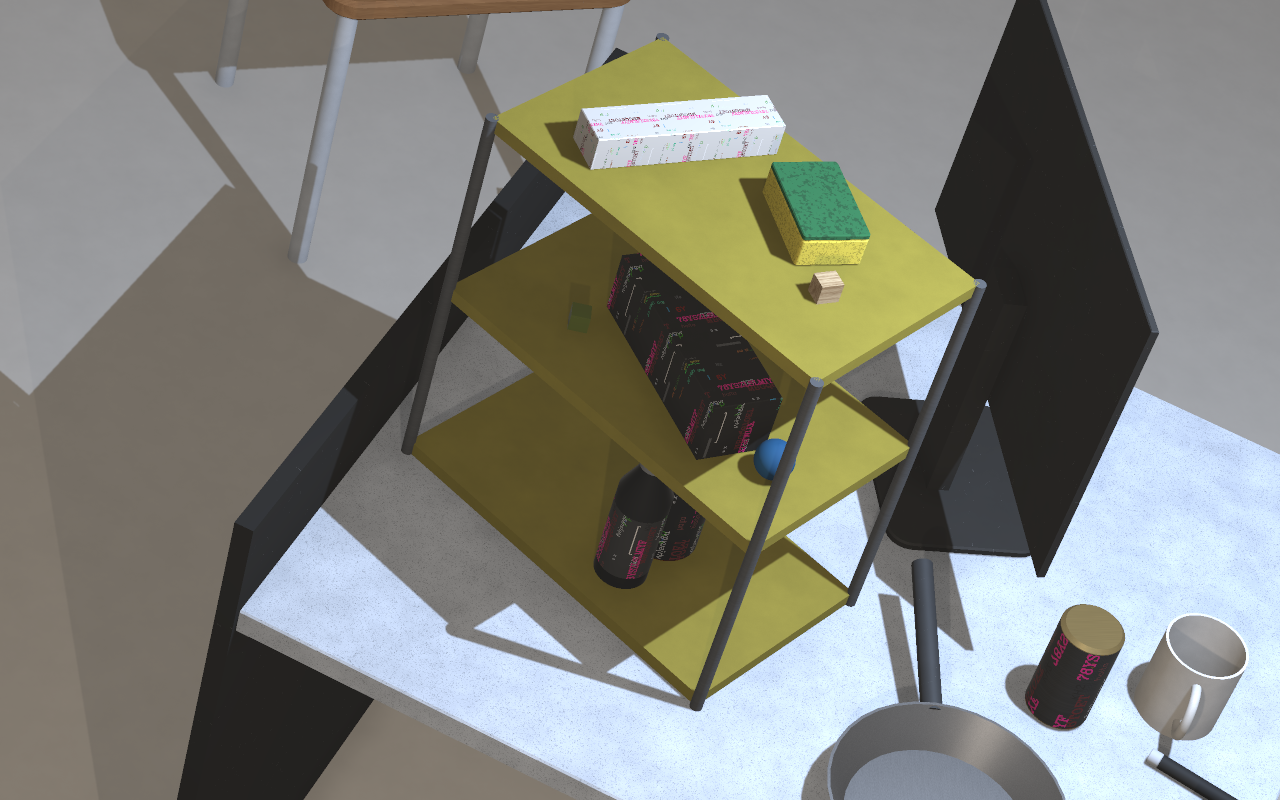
(1) Depth estimate for the box at (678, 131), please. Use feet. Format: JSON
Solution: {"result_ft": 9.6}
(2) please estimate depth for the monitor at (1029, 321)
Use feet. Format: JSON
Solution: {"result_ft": 10.4}
(3) Estimate the true distance between the monitor at (1029, 321) and the ball at (769, 457). Use feet. Format: JSON
Solution: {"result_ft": 1.2}
(4) depth of the ball at (769, 457)
Use feet. Format: JSON
Solution: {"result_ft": 9.7}
(5) Give me the depth of the spot at pixel (798, 417). Use feet. Format: JSON
Solution: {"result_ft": 9.2}
